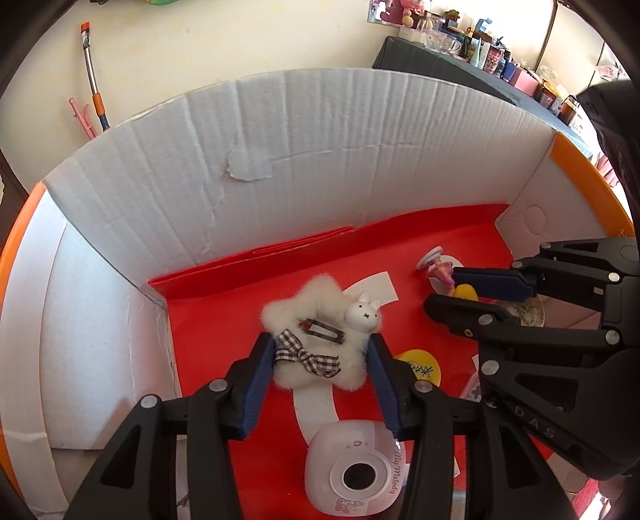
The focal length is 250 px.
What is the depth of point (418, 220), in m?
0.14
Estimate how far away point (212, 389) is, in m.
0.07
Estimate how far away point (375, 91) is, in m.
0.07
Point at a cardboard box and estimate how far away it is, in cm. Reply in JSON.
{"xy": [320, 159], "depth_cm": 9.2}
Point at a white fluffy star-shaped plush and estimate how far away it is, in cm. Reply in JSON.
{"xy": [320, 340], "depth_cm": 11.7}
